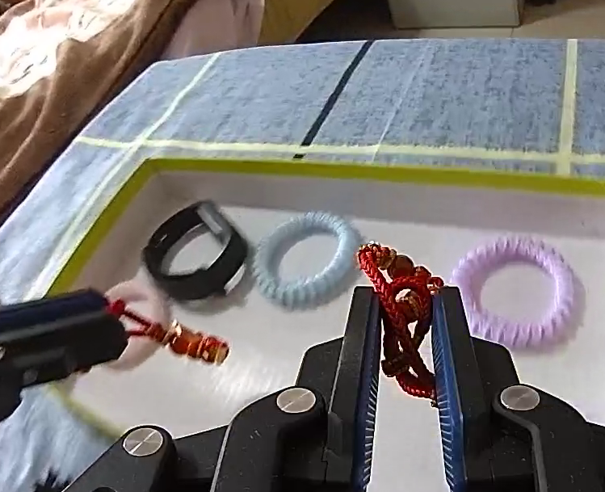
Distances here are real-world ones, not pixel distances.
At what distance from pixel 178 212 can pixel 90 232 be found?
0.056 m

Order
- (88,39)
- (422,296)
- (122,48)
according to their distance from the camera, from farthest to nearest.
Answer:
(88,39), (122,48), (422,296)

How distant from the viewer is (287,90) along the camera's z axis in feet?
1.166

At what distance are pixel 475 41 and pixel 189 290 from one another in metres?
0.256

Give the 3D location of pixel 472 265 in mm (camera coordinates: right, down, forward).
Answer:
(71, 9, 201)

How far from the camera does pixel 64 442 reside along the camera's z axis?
0.228 meters

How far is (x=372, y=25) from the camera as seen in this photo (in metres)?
1.412

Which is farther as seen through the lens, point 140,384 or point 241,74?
point 241,74

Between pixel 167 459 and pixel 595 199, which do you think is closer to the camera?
pixel 167 459

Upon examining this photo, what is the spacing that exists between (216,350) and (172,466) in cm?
8.8

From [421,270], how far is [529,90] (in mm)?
193

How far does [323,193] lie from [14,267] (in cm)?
25.7

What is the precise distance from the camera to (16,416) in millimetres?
249

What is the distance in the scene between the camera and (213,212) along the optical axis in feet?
0.874

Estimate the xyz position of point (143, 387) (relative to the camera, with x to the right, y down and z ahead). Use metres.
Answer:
(-0.080, 0.070, 0.232)

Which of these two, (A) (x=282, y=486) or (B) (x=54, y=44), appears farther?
(B) (x=54, y=44)

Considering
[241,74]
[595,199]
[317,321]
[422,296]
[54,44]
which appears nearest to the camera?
[422,296]

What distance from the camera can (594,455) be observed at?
6.1cm

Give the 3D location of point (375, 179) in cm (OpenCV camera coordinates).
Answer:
(3.4, -3.1, 23.1)

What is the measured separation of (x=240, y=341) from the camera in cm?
22.9

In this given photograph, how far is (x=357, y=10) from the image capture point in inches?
57.28

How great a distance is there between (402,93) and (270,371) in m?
0.194

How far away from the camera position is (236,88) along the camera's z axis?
0.388 meters
